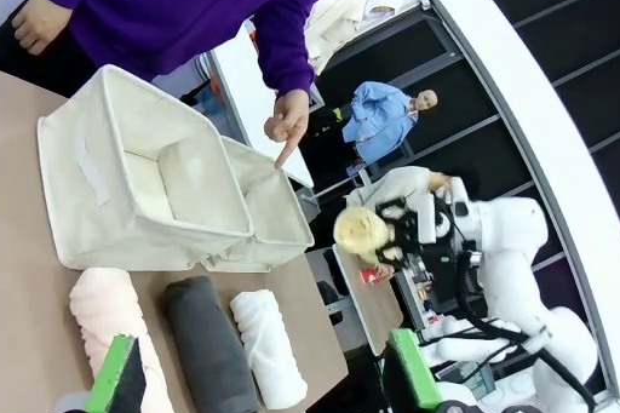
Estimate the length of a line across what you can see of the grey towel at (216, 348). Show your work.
Physical span ≈ 8.6 cm
Edges: (180, 360), (239, 341)
Span in the image = √((239 − 180)² + (360 − 341)²) = 62 px
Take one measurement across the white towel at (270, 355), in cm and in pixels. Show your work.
Physical span ≈ 20.8 cm
Edges: (248, 292), (289, 406)
Span in the image = √((289 − 248)² + (406 − 292)²) = 121 px
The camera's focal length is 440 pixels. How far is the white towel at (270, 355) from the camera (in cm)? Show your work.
Distance = focal length × physical span / span in the image = 440 × 20.8 / 121 = 75.6 cm
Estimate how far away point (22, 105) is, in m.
0.521
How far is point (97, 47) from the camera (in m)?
0.775
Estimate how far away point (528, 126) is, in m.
3.627
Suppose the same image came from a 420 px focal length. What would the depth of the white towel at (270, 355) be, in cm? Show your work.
Distance = focal length × physical span / span in the image = 420 × 20.8 / 121 = 72.2 cm
